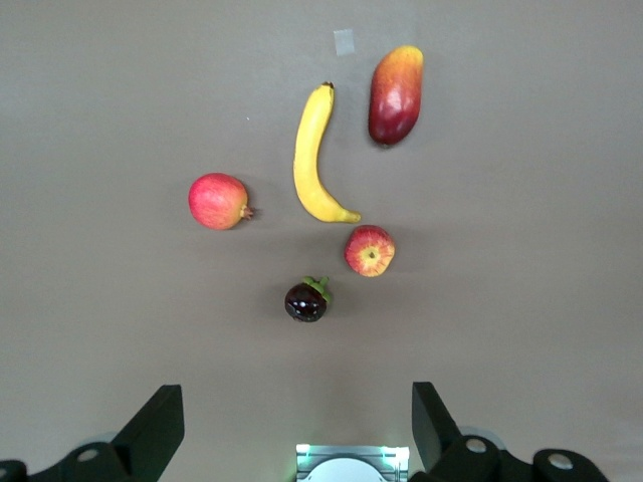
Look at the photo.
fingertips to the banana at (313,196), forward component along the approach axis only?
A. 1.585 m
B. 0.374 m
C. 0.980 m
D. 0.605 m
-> B. 0.374 m
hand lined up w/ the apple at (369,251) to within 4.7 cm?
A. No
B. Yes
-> A. No
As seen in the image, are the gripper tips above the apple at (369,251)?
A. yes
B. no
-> B. no
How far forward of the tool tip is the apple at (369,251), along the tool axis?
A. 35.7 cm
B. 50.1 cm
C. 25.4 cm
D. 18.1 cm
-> A. 35.7 cm
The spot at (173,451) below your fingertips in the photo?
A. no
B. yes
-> B. yes
